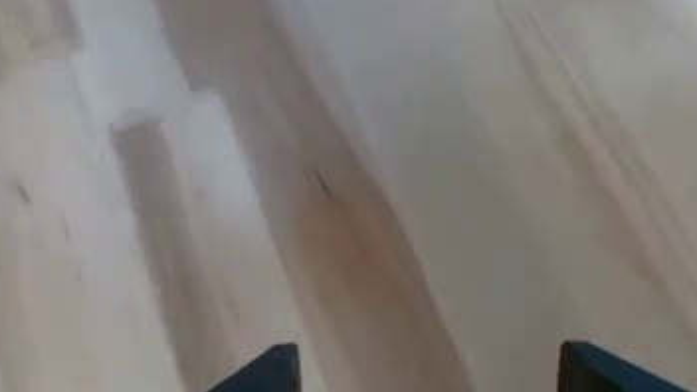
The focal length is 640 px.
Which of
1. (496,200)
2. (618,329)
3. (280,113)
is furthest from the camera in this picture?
(280,113)

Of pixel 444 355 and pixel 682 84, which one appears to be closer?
pixel 444 355

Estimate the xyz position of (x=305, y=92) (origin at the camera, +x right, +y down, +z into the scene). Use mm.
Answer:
(-16, -39, 248)

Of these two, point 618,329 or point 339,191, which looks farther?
point 339,191

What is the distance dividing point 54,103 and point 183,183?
64 mm

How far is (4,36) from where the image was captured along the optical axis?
0.270 meters

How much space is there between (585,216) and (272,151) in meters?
0.114

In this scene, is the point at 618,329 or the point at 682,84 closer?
the point at 618,329

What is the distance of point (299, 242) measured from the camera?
0.225 meters

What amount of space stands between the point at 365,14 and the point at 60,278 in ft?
0.493

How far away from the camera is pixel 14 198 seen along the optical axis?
0.792ft

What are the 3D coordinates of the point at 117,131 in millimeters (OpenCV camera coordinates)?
(-87, -24, 249)

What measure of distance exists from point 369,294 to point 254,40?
0.111 meters

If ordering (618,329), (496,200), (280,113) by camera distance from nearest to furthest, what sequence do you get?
(618,329) < (496,200) < (280,113)

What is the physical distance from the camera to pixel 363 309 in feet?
0.704

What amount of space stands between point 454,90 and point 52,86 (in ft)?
0.510

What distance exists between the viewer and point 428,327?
210 mm

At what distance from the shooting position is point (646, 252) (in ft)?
0.700

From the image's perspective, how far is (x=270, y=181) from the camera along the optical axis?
23.5 centimetres

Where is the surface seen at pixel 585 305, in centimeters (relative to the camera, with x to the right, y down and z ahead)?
(7.9, 3.7, 20.8)

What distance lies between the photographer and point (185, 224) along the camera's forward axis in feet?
0.760

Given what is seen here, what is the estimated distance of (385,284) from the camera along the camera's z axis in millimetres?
217

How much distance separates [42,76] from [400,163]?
14.6cm
